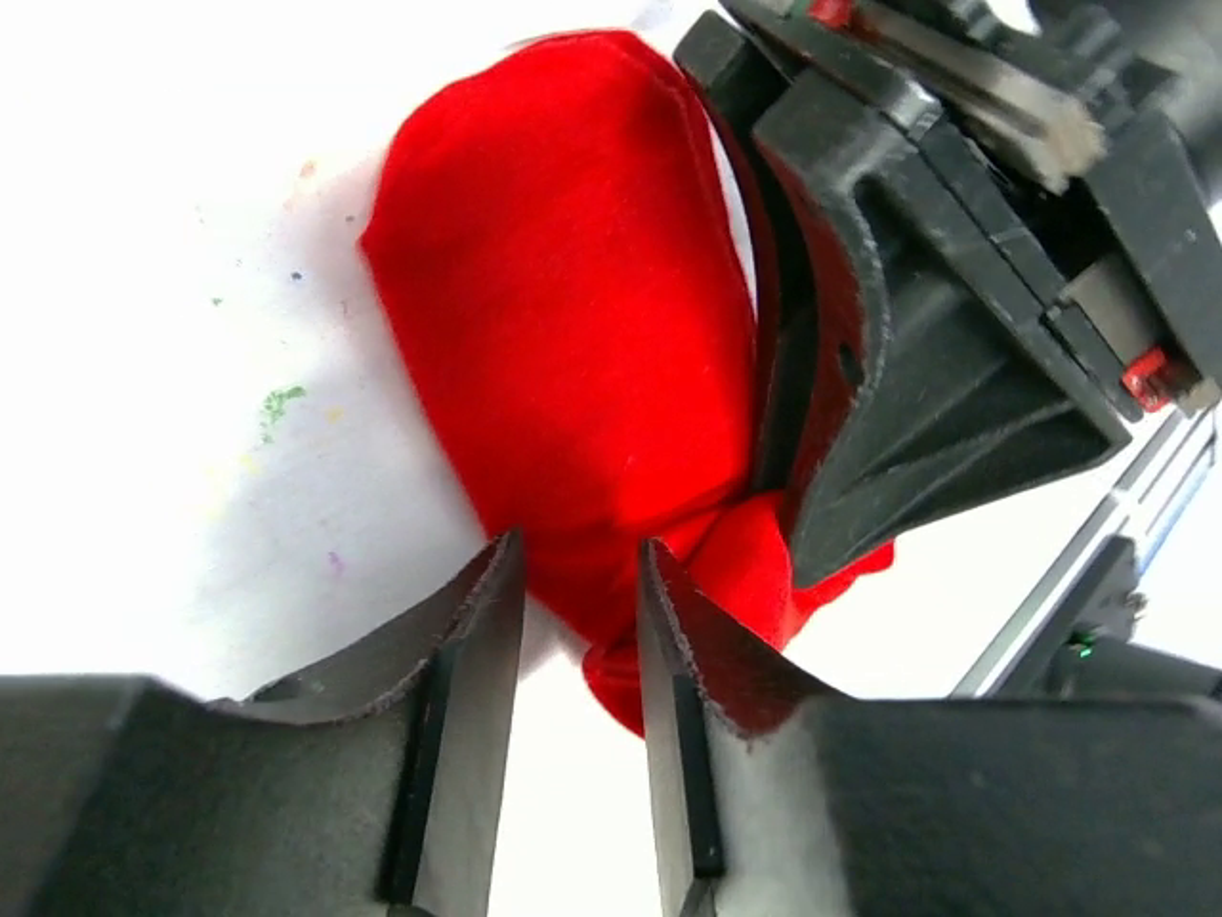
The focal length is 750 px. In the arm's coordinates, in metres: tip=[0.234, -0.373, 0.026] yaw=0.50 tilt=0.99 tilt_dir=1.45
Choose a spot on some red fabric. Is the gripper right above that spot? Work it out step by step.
Red fabric: at (548, 249)
Where the gripper would land: (557, 545)
Error right in the image: about -0.002 m
Error up in the image: about 0.059 m
Image right, in the arm's axes = (cos(yaw), sin(yaw)) = (cos(0.50), sin(0.50)) = (0.878, 0.479)
Image up, in the arm's axes = (-sin(yaw), cos(yaw)) = (-0.479, 0.878)
Move = error right * image right + error up * image up = -0.002 * (0.878, 0.479) + 0.059 * (-0.479, 0.878) = (-0.030, 0.051) m
Goal = tip + move = (0.234, -0.373) + (-0.030, 0.051) = (0.204, -0.322) m
Length of the move = sqrt((-0.030)^2 + 0.051^2) = 0.059 m
Lined up (within 0.02 m)? 0.059 >= 0.02, so no
